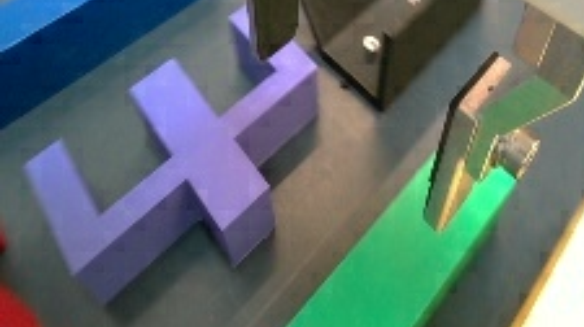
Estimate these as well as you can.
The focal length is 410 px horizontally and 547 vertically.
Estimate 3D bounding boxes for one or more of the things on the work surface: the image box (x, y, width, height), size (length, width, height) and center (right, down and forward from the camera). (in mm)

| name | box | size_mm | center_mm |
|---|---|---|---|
| purple puzzle block | [26, 8, 291, 296] | [154, 99, 31] | [-53, 4, 243] |

